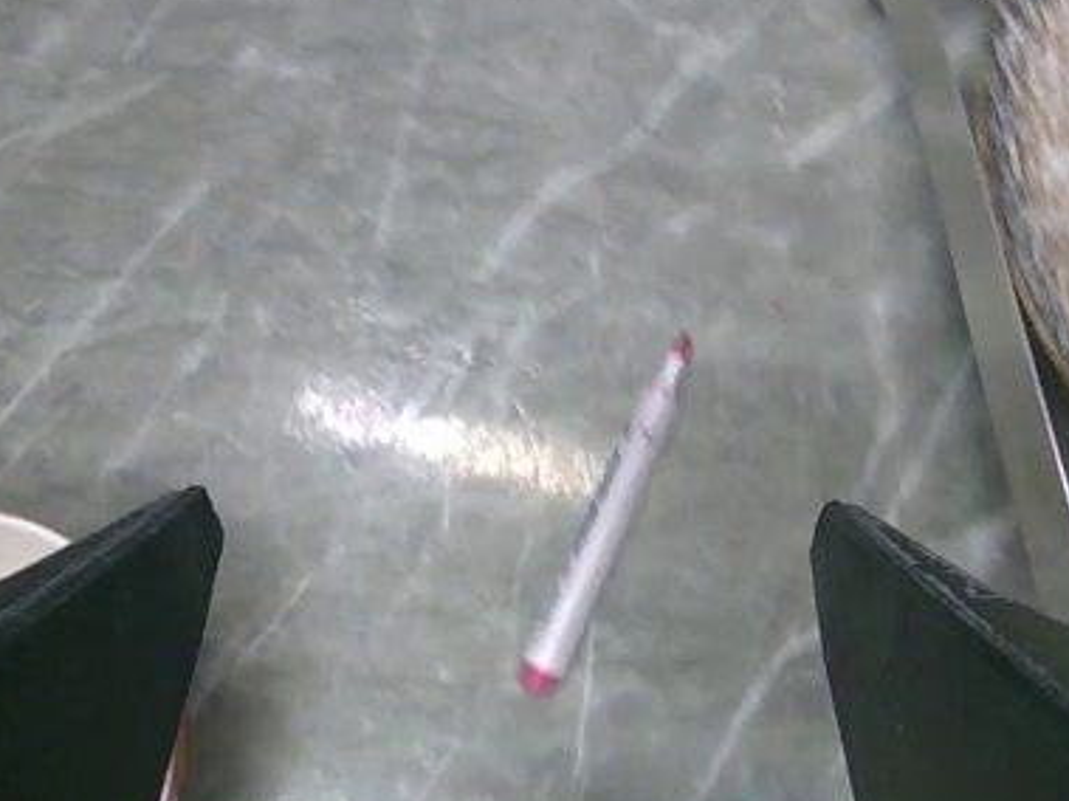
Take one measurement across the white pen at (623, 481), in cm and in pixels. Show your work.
Actual size ≈ 11.5 cm
Opposite edges: (533, 693), (686, 335)
Size in pixels = √((686 − 533)² + (693 − 335)²) = 389 px
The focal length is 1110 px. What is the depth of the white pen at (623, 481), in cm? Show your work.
Distance = focal length × actual size / size in pixels = 1110 × 11.5 / 389 = 32.8 cm
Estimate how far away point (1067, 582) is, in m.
0.265
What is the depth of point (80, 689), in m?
0.107
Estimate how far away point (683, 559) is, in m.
0.325
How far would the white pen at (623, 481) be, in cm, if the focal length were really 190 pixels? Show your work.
Distance = focal length × actual size / size in pixels = 190 × 11.5 / 389 = 5.6 cm
